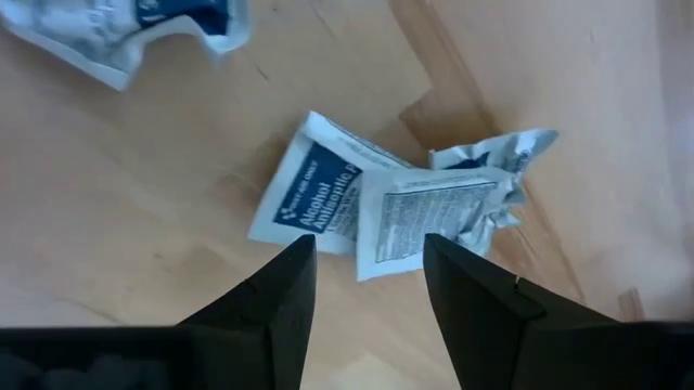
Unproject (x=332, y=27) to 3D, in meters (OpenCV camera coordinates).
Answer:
(-0.003, -0.042, 0.088)

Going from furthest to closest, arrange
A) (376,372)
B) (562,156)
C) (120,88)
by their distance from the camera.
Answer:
(376,372) > (562,156) > (120,88)

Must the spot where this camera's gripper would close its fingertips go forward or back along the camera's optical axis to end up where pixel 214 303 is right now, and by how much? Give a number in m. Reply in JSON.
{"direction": "back", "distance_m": 0.045}

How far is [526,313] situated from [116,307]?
0.13 m

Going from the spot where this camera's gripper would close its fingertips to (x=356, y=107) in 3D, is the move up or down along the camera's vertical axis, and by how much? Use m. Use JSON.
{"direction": "up", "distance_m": 0.044}

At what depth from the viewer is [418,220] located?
12.0cm

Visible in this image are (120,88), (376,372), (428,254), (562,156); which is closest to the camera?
(120,88)

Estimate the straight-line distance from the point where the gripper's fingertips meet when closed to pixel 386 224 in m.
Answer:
0.01

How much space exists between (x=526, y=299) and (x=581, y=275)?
14.6 centimetres

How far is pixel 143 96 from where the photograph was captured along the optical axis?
0.09 m

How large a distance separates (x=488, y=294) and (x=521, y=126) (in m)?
0.07

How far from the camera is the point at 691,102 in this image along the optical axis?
0.13m

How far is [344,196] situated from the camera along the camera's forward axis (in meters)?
0.11

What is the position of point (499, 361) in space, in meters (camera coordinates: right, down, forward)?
(0.029, 0.032, 0.067)

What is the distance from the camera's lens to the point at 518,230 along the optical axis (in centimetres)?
14.8

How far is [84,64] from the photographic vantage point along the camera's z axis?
0.07m

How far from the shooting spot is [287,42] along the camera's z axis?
0.09 m

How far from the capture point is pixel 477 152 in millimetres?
110

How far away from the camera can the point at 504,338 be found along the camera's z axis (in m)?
0.06

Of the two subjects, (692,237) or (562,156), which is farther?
(692,237)

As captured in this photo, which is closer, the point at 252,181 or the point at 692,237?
the point at 252,181

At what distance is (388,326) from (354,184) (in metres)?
0.09

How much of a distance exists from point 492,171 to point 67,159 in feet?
0.40

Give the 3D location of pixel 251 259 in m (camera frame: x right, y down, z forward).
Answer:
(-0.033, 0.022, 0.123)

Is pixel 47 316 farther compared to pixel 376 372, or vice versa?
pixel 376 372

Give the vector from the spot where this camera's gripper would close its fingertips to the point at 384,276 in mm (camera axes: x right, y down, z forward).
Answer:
(5, 15, 35)

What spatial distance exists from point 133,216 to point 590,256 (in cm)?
19.7
